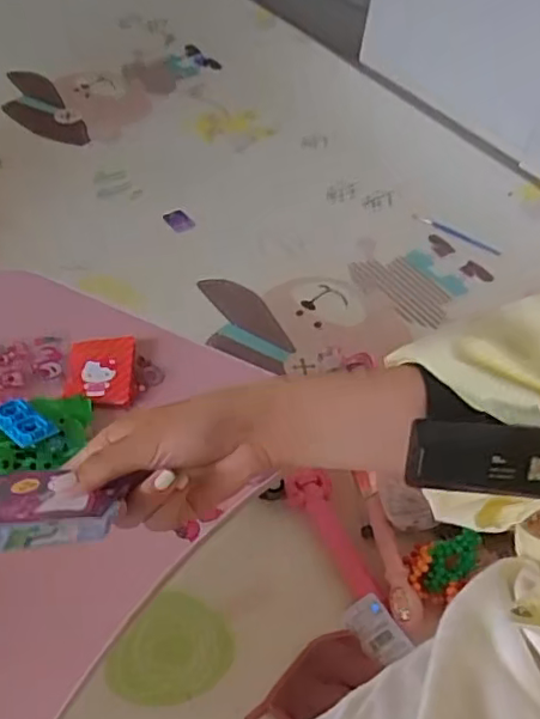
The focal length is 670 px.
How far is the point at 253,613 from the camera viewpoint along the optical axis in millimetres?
720

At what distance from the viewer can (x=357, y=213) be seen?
1.229 metres

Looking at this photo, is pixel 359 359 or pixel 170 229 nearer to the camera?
pixel 359 359

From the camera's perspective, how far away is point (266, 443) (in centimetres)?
36.1

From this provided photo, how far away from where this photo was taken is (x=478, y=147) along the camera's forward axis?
1.254 meters

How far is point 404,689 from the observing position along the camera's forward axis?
31.2 cm

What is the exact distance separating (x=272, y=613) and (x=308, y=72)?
3.570ft

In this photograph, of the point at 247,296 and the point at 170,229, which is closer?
the point at 247,296

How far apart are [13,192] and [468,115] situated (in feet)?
2.554

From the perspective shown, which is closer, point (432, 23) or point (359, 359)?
point (359, 359)

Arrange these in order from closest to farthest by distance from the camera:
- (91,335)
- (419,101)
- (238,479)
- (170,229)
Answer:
1. (238,479)
2. (91,335)
3. (170,229)
4. (419,101)

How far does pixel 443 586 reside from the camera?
2.343ft

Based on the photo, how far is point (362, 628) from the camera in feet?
2.284

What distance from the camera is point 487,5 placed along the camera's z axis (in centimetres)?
131.0

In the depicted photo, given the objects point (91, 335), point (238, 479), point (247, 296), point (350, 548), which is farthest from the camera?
point (247, 296)

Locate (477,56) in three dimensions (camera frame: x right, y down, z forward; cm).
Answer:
(31.5, -46.2, 123.7)

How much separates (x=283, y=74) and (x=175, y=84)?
211 mm

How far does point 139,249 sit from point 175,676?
0.700 m

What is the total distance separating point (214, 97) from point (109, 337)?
93.3cm

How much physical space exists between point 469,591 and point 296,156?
1.097 metres

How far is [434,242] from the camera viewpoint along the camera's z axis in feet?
3.845

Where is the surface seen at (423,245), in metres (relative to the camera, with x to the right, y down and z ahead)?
(0.234, -0.167, 1.164)

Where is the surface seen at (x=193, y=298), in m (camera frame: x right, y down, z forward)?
(-0.119, -0.084, 1.027)
